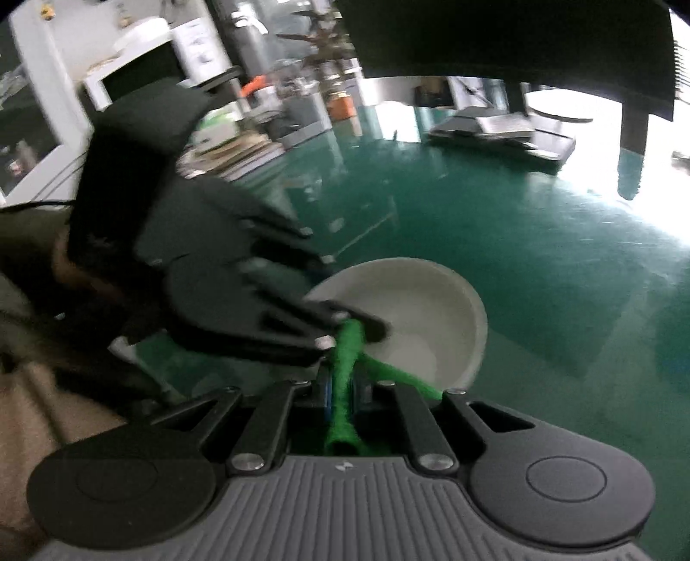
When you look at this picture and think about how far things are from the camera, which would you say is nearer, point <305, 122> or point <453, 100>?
Measured from the camera, the closer of point <305, 122> and point <453, 100> is point <305, 122>.
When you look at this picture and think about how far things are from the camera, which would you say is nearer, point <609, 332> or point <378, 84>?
Measured from the camera, the closer of point <609, 332> and point <378, 84> is point <609, 332>.
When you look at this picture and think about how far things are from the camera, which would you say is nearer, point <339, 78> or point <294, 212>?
Measured from the camera, the closer of point <339, 78> and point <294, 212> is point <294, 212>.
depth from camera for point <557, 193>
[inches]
The z-distance from the camera to point <557, 193> is 11.7 in.
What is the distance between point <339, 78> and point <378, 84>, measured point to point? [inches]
The Euclidean distance from point <339, 78> to point <378, 84> measures 45.2 in.
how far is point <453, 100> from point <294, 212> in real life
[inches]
A string stretched from point <294, 212> to point <453, 100> would measure 74.5 in.
